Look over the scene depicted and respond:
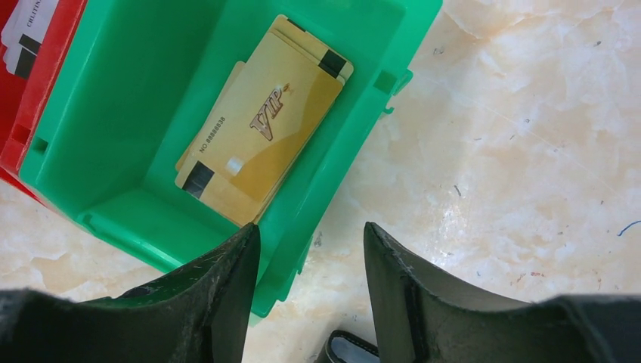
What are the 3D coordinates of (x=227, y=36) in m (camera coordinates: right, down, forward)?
(-0.057, -0.090, 0.200)

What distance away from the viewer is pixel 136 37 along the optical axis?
14.8cm

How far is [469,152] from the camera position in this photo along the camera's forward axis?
0.20 metres

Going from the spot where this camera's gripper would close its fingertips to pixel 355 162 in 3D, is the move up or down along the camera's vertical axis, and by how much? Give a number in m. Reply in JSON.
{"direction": "up", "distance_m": 0.033}

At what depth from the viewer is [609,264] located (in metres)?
0.20

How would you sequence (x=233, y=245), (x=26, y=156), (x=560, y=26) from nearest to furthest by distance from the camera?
1. (x=233, y=245)
2. (x=26, y=156)
3. (x=560, y=26)

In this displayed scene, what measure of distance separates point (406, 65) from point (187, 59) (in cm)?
13.2

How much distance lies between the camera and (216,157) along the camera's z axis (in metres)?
0.20

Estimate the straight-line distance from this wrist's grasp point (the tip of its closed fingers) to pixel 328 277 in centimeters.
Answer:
7.6

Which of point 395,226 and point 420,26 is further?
point 395,226

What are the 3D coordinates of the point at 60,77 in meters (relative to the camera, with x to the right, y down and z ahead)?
(-0.105, -0.043, 0.130)

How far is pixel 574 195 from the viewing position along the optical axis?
193 mm

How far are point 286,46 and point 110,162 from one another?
0.378ft

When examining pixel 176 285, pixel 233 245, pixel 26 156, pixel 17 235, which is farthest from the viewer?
pixel 17 235

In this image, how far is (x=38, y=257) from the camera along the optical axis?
23.1 centimetres

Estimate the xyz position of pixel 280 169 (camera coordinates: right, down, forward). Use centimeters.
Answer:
(-2.4, -0.8, 19.4)

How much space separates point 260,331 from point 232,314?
145mm

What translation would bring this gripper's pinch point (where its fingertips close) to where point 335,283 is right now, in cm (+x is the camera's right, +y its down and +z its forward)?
(1.4, 4.5, 6.4)

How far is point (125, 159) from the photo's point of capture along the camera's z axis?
0.604 feet

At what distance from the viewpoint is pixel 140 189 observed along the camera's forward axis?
8.26 inches

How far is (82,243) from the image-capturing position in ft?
0.74

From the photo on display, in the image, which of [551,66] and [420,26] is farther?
[551,66]

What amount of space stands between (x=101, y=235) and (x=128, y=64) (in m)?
0.09

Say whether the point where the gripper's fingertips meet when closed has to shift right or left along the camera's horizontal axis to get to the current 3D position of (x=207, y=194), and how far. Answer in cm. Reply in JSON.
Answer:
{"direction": "left", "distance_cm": 6.6}

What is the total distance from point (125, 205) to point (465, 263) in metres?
0.21

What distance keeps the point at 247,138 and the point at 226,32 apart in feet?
0.22

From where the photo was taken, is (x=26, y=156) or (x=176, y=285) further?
(x=26, y=156)
